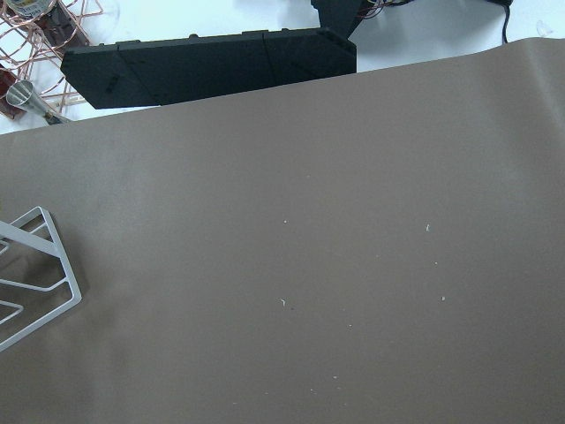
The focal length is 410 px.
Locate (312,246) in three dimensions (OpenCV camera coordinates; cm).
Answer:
(3.1, 3.4, 42.7)

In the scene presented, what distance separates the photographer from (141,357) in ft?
1.37

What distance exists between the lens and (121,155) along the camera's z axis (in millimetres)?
506

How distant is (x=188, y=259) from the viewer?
1.460ft

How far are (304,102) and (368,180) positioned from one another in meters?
0.13

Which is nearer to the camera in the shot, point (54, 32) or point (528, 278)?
point (528, 278)

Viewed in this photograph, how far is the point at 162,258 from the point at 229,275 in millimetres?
79

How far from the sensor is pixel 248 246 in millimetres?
439

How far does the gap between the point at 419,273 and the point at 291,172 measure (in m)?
0.17

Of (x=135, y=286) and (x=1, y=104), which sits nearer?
(x=135, y=286)

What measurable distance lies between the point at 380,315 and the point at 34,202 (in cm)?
42.7

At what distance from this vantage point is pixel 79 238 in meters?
0.47

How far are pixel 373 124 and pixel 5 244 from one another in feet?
1.44

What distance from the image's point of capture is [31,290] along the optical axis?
1.506 feet

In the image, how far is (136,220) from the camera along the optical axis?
1.548 feet

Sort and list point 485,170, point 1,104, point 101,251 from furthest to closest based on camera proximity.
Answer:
point 1,104 → point 101,251 → point 485,170

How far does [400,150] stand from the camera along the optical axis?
449mm

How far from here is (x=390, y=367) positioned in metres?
0.38

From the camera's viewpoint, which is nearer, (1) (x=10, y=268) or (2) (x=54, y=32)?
(1) (x=10, y=268)

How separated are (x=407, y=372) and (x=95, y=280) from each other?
337 mm

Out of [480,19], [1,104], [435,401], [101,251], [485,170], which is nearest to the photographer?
[435,401]

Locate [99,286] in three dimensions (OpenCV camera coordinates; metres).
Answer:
(-0.202, 0.079, 0.451)

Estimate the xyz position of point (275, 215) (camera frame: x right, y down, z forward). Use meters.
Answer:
(-0.008, 0.002, 0.446)
